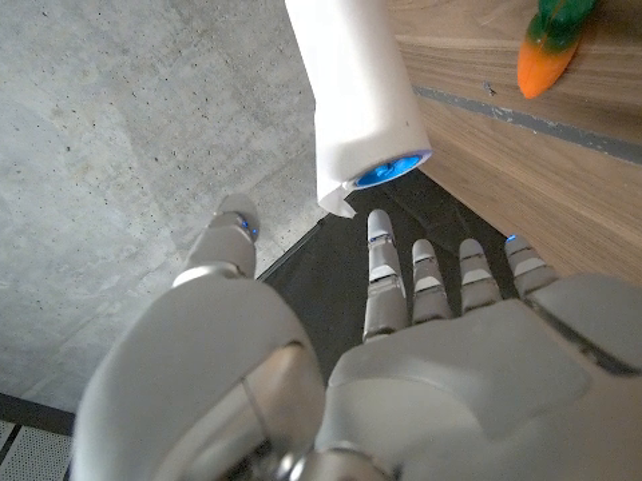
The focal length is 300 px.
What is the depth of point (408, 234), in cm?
67.3
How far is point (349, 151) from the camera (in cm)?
13.9
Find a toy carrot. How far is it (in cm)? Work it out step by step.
Position in the image: (546, 47)
Edge pixels: (527, 33), (574, 54)
Span in pixels = sqrt((574 - 527)**2 + (54 - 33)**2) = 51 px
Actual span ~ 3.6 cm
Distance from the camera = focal length * actual span / span in pixels = 300 * 3.6 / 51 = 21.2 cm
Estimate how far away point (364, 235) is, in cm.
74.6
